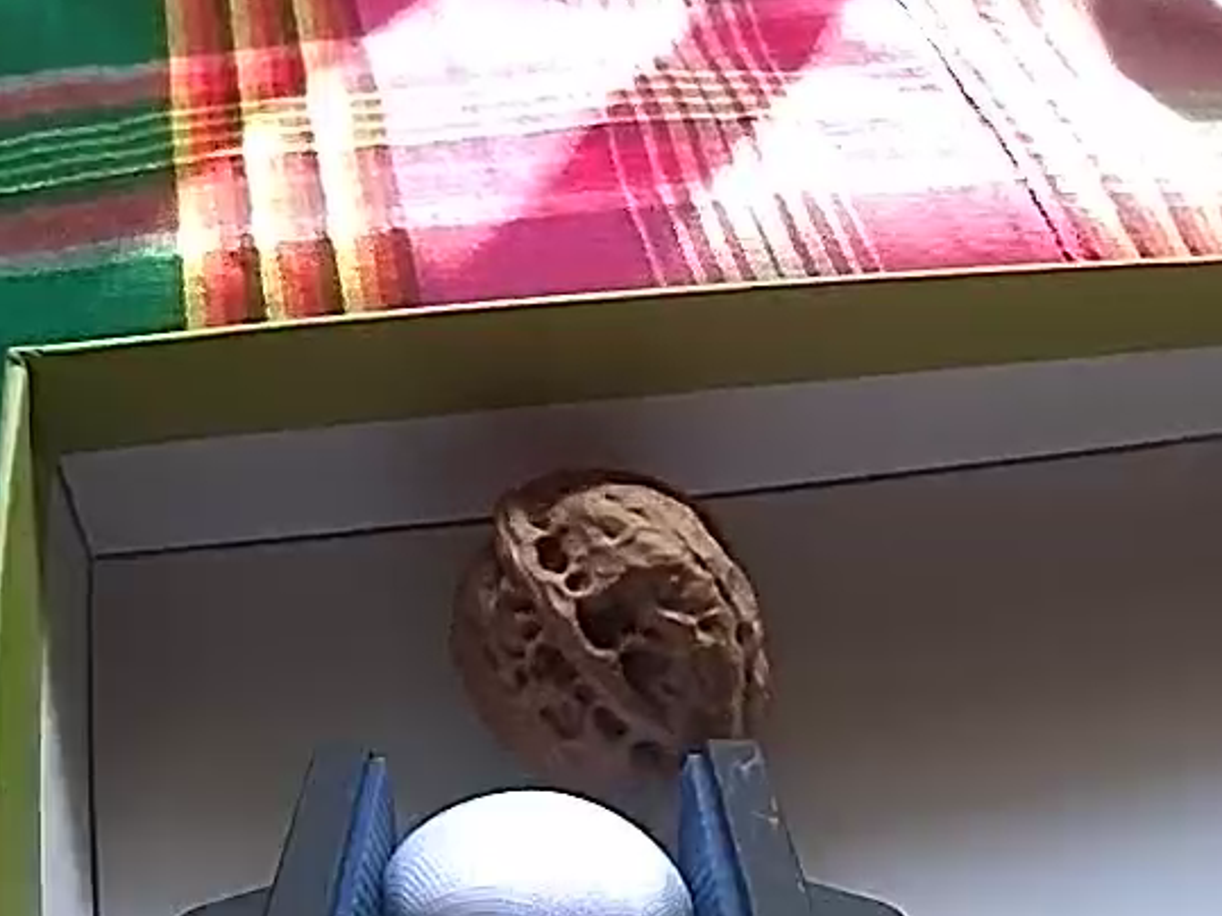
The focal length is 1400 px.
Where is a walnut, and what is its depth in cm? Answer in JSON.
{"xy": [615, 645], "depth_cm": 12.3}
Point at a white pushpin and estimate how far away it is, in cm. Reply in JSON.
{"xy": [527, 898], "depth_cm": 10.6}
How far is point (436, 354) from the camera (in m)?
0.134
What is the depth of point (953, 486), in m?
0.163
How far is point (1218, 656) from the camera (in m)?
0.152
